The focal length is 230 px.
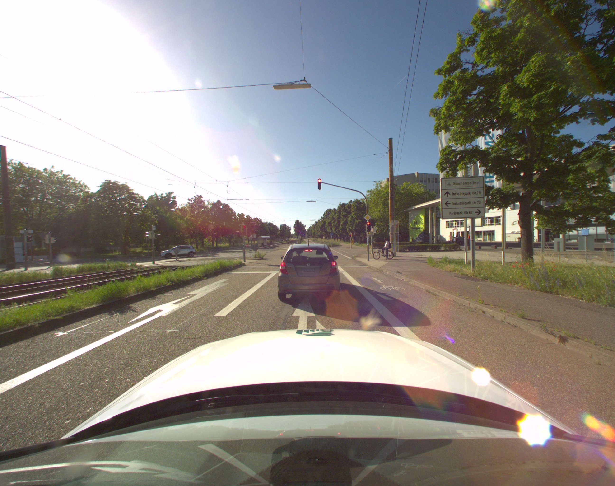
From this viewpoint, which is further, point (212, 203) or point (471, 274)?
point (212, 203)

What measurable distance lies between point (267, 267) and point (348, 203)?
56269 mm

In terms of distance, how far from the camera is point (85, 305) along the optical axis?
5.24 meters

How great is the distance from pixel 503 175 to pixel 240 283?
12.9 meters

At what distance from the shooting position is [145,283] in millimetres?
7115

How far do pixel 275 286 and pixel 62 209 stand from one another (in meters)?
58.0

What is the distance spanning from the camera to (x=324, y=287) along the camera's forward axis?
5767mm

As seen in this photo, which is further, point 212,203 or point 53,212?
point 212,203

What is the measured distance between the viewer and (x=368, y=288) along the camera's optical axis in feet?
25.2

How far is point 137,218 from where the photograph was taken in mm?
39108

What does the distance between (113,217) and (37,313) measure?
4164 centimetres

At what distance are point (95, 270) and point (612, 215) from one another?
2517 cm

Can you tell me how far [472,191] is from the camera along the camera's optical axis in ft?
32.9

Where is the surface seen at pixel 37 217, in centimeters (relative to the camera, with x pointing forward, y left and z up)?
(4072, 4861, 425)

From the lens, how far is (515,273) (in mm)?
7692

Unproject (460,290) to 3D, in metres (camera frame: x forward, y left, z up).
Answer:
(6.62, -4.29, -1.38)

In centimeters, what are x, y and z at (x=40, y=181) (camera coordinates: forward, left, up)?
(4112, 4845, 1060)

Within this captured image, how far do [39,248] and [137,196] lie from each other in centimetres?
1749

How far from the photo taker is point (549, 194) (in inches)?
407

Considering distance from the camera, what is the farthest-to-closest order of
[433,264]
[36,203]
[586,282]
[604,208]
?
[36,203] > [433,264] > [604,208] > [586,282]

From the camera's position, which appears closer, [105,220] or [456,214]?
[456,214]

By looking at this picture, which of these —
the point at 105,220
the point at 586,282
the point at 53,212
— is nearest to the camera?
the point at 586,282

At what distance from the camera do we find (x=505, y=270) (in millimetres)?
8371
